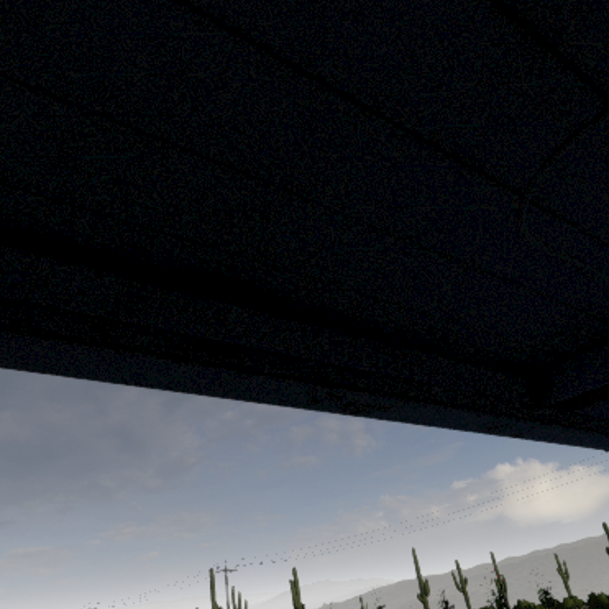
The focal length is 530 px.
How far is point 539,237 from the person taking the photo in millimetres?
1892

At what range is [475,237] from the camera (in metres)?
1.83

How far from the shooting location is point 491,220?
1.76 m

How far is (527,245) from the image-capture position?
193 cm

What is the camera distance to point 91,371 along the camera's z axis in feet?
5.30

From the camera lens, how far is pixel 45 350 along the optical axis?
57.1 inches

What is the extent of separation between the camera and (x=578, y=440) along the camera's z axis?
11.2ft
